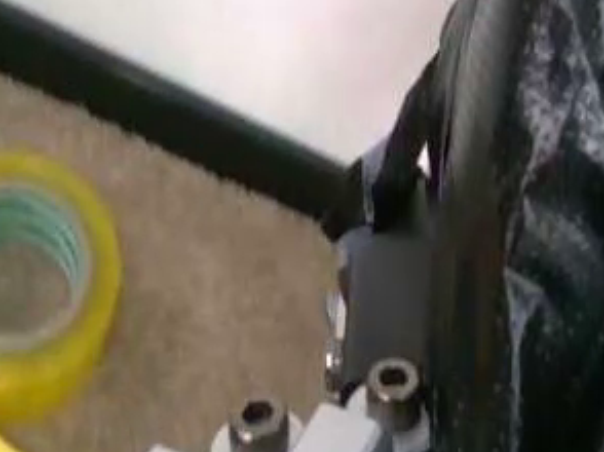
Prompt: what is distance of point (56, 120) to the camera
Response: 0.498 meters

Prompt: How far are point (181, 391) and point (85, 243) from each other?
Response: 0.094 meters

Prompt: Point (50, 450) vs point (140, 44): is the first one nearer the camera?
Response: Yep

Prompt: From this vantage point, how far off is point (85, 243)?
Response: 0.424 meters

